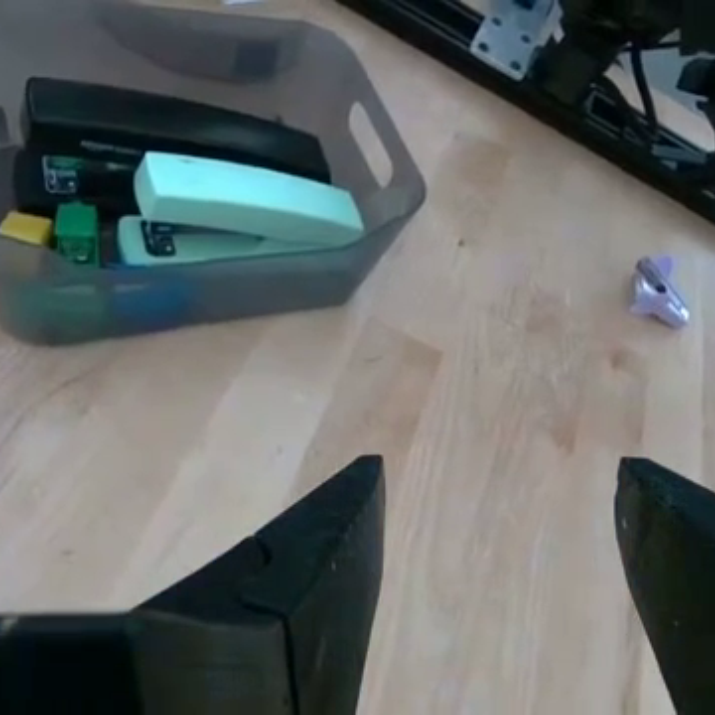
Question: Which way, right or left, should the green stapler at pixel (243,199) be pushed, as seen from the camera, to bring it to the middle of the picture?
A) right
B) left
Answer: A)

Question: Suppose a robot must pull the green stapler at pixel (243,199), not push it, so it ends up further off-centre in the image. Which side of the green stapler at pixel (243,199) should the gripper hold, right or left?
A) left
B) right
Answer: A)

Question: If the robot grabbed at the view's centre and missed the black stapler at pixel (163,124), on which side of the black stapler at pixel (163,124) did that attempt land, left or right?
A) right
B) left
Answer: A)

